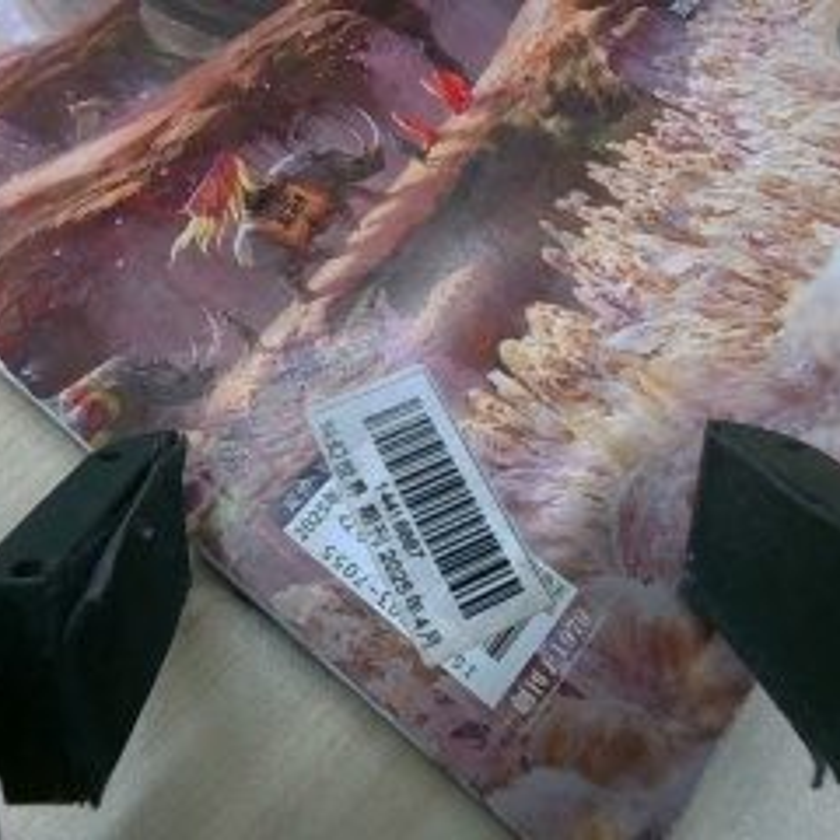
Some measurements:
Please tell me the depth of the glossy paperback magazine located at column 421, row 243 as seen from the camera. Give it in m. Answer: 0.131 meters
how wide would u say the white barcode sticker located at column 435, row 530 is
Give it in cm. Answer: 2.0 centimeters
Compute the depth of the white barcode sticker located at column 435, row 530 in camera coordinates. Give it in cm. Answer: 11.0 centimeters
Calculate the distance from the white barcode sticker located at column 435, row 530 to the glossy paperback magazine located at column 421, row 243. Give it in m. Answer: 0.051 meters
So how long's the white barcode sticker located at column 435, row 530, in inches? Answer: 1.6 inches
